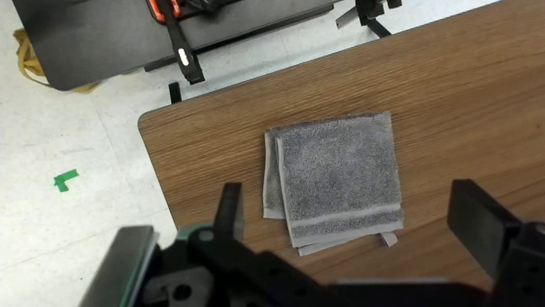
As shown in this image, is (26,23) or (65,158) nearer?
(26,23)

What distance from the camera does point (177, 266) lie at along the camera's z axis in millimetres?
110

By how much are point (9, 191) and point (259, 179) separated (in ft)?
3.24

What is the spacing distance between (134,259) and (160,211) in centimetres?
119.5

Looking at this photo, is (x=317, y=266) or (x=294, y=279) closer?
(x=294, y=279)

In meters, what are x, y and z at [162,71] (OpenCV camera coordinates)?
(-0.333, -0.251, 1.178)

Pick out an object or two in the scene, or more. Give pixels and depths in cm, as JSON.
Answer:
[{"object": "towel", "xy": [338, 179], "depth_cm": 56.1}]

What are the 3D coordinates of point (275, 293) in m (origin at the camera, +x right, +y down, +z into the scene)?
(0.001, 0.031, 0.084)

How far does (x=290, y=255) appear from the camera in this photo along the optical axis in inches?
22.91

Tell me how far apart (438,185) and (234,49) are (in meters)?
0.80

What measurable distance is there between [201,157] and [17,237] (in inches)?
38.59

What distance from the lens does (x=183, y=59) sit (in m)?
0.43

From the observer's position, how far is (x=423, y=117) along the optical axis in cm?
57.1

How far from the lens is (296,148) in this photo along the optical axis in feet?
1.78

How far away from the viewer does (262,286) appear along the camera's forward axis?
0.287ft

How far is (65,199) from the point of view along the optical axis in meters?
1.20

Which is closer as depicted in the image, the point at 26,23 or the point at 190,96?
the point at 26,23

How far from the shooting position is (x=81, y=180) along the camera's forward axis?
47.02 inches
